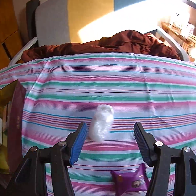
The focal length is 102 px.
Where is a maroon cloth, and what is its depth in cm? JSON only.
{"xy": [112, 45], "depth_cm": 45.5}
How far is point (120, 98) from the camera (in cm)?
25.0
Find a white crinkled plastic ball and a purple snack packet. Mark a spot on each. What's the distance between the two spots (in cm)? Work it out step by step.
White crinkled plastic ball: at (101, 124), depth ≈ 17.7 cm
Purple snack packet: at (131, 182), depth ≈ 11.6 cm
Difference in the image plane ≈ 10.0 cm
Depth difference = 17.7 - 11.6 = 6.1 cm
Total distance = sqrt(difference in the image plane^2 + depth difference^2) = sqrt(10.0^2 + 6.1^2) = 11.7 cm
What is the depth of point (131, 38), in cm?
46.2
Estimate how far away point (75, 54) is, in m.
0.368
